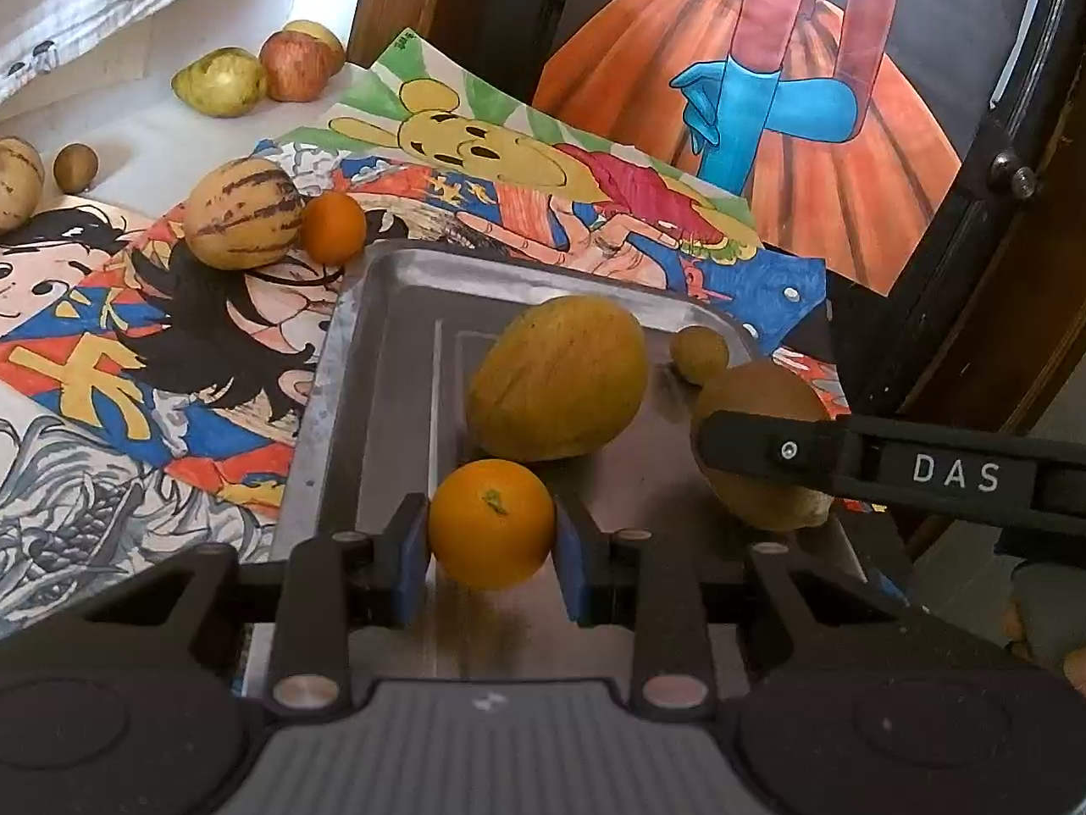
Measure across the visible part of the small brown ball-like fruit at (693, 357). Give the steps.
Actual size ≈ 2.8 cm
Edges: (674, 373), (721, 334)
Size in the image = √((721 − 674)² + (373 − 334)²) = 61 px
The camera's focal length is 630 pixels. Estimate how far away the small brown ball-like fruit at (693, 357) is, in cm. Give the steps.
Distance = focal length × actual size / size in the image = 630 × 2.8 / 61 = 28.9 cm
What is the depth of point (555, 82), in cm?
73.1
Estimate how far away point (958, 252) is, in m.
0.73
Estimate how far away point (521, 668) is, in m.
0.15
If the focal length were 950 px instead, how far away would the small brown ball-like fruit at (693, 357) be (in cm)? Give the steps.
Distance = focal length × actual size / size in the image = 950 × 2.8 / 61 = 43.6 cm
